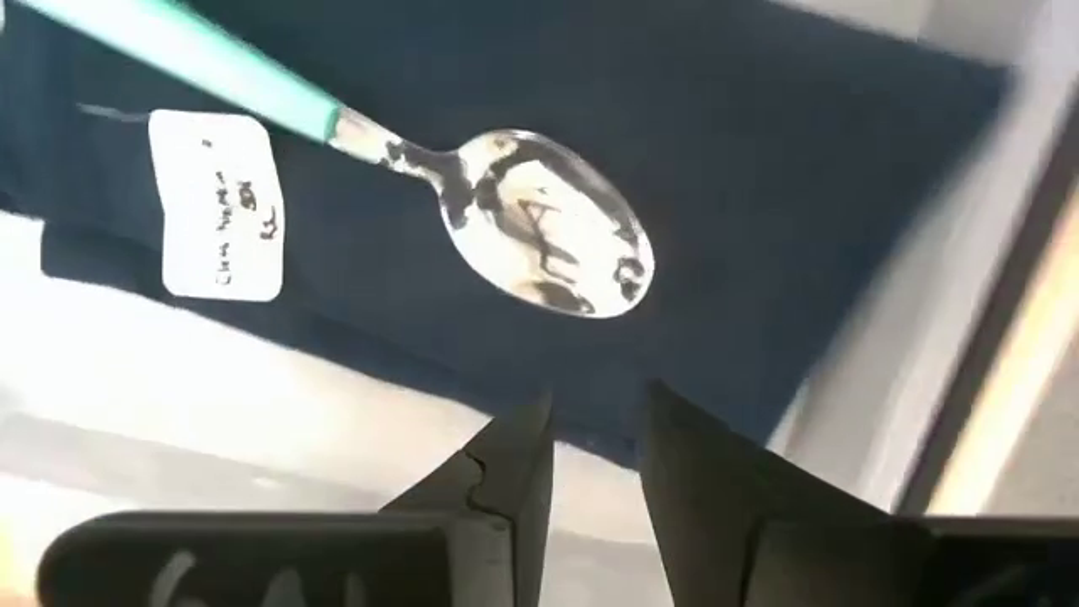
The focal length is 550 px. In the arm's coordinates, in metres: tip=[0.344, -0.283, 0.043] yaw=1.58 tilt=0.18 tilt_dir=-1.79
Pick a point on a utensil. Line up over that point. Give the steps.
Utensil: at (545, 228)
Where the gripper would land: (608, 335)
Error right in the image: about -0.016 m
Error up in the image: about 0.028 m
Image right, in the arm's axes = (cos(yaw), sin(yaw)) = (cos(1.58), sin(1.58)) = (-0.009, 1.000)
Image up, in the arm's axes = (-sin(yaw), cos(yaw)) = (-1.000, -0.009)
Move = error right * image right + error up * image up = -0.016 * (-0.009, 1.000) + 0.028 * (-1.000, -0.009) = (-0.028, -0.016) m
Target = tip + move = (0.344, -0.283) + (-0.028, -0.016) = (0.316, -0.299) m
Length of the move = sqrt((-0.028)^2 + (-0.016)^2) = 0.032 m
Lined up to begin with (within 0.02 m)? 0.032 >= 0.02, so no
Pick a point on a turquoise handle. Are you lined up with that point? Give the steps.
Turquoise handle: at (155, 31)
Where the gripper would land: (608, 335)
Error right in the image: about -0.110 m
Error up in the image: about 0.074 m
Image right, in the arm's axes = (cos(yaw), sin(yaw)) = (cos(1.58), sin(1.58)) = (-0.009, 1.000)
Image up, in the arm's axes = (-sin(yaw), cos(yaw)) = (-1.000, -0.009)
Move = error right * image right + error up * image up = -0.110 * (-0.009, 1.000) + 0.074 * (-1.000, -0.009) = (-0.073, -0.111) m
Target = tip + move = (0.344, -0.283) + (-0.073, -0.111) = (0.271, -0.394) m
Length of the move = sqrt((-0.073)^2 + (-0.111)^2) = 0.133 m
Lined up (within 0.02 m)? 0.133 >= 0.02, so no
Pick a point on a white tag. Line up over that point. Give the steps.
White tag: at (214, 169)
Where the gripper would land: (608, 335)
Error right in the image: about -0.107 m
Error up in the image: about 0.041 m
Image right, in the arm's axes = (cos(yaw), sin(yaw)) = (cos(1.58), sin(1.58)) = (-0.009, 1.000)
Image up, in the arm's axes = (-sin(yaw), cos(yaw)) = (-1.000, -0.009)
Move = error right * image right + error up * image up = -0.107 * (-0.009, 1.000) + 0.041 * (-1.000, -0.009) = (-0.040, -0.107) m
Target = tip + move = (0.344, -0.283) + (-0.040, -0.107) = (0.304, -0.390) m
Length of the move = sqrt((-0.040)^2 + (-0.107)^2) = 0.114 m
Lined up to begin with (within 0.02 m)? 0.114 >= 0.02, so no
